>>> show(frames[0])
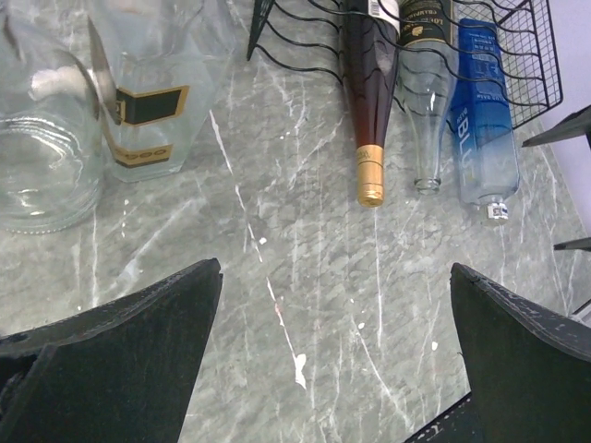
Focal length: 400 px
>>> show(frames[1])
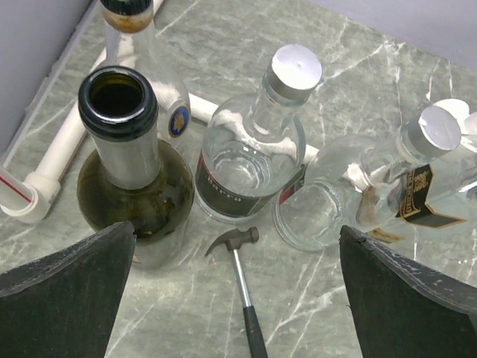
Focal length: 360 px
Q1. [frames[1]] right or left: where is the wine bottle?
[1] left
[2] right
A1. [1]

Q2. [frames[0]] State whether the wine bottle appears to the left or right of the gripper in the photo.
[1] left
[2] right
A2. [2]

